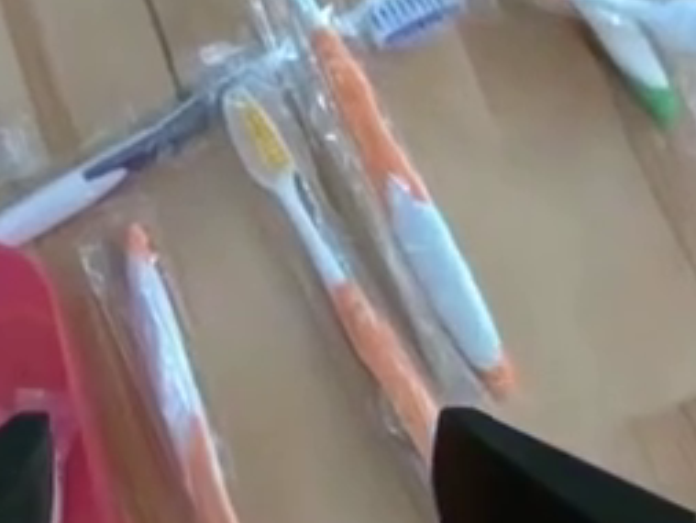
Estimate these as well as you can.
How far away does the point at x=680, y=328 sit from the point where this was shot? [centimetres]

28.0 centimetres

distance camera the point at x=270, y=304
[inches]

10.4 inches

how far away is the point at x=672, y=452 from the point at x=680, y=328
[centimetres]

3.6 centimetres

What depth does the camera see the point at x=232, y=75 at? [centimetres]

27.1 centimetres

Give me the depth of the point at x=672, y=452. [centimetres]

27.4 centimetres

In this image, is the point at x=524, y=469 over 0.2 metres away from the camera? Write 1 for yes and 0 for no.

0

